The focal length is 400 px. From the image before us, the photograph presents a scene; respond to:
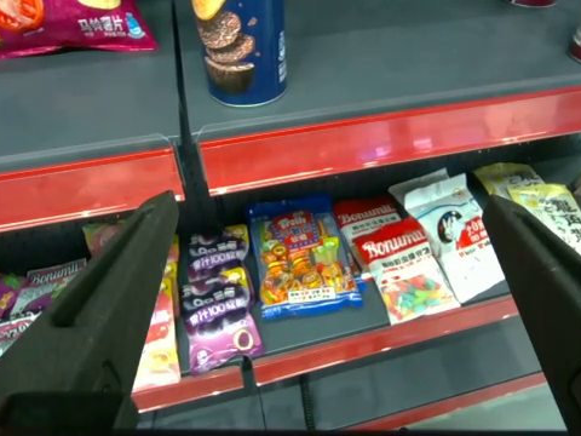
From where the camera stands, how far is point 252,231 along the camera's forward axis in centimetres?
70.3

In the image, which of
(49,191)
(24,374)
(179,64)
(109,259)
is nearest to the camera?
(24,374)

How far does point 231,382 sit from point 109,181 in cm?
41.9

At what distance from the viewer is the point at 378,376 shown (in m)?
0.960

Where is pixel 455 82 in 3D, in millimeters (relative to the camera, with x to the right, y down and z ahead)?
(136, -110, 313)

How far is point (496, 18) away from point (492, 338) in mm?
883

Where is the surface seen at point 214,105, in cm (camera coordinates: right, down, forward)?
(-5.8, -8.7, 30.8)

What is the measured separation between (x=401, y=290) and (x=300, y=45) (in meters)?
0.426

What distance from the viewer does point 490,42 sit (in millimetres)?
363

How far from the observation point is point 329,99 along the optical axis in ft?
0.988

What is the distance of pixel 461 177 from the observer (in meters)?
0.742

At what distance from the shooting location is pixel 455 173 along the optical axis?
2.753 ft

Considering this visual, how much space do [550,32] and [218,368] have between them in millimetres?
584

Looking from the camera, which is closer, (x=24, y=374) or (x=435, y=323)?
(x=24, y=374)

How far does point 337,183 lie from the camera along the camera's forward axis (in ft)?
2.521

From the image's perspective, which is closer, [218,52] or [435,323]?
[218,52]

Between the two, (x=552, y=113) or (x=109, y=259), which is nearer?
(x=109, y=259)

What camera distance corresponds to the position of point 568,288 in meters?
0.086

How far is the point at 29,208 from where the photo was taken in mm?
276

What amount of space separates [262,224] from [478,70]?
0.460 m

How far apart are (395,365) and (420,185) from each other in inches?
19.30

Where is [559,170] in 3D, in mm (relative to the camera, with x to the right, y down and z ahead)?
(615, -108, 857)

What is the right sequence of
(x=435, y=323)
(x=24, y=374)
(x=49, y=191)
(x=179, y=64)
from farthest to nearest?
(x=435, y=323), (x=179, y=64), (x=49, y=191), (x=24, y=374)
